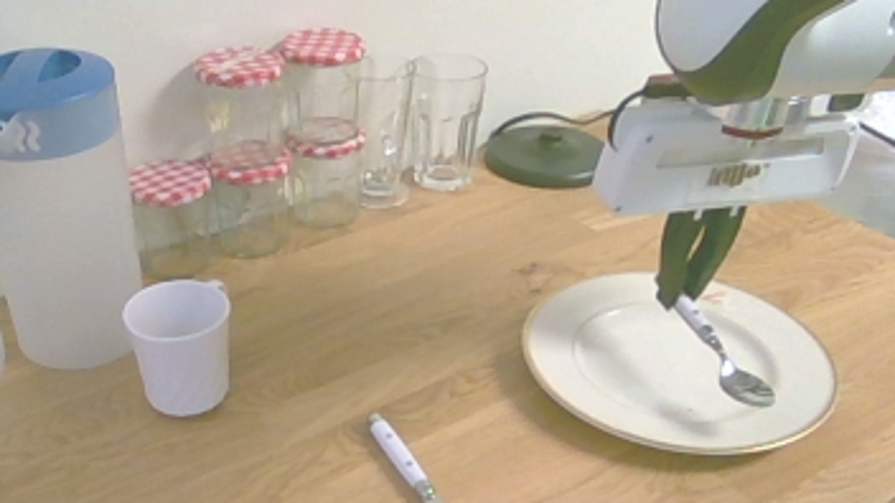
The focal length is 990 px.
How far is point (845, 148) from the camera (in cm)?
72.8
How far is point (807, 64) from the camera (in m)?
0.54
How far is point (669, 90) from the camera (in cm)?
68.1
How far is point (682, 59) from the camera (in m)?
0.56
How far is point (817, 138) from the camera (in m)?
0.72
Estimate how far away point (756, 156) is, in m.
0.72
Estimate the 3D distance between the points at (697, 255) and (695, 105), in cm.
14.0
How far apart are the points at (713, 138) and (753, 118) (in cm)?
3.4
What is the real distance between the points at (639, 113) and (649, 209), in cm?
7.4
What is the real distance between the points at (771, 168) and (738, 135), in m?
0.06
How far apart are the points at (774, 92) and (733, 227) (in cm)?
22.2
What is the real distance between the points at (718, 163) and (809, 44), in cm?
19.4
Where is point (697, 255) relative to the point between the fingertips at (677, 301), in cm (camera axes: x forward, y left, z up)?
-2.8, -0.6, 3.4
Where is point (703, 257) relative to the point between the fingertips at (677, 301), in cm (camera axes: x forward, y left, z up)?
-3.4, -0.8, 3.2
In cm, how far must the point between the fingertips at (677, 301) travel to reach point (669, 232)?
6.9
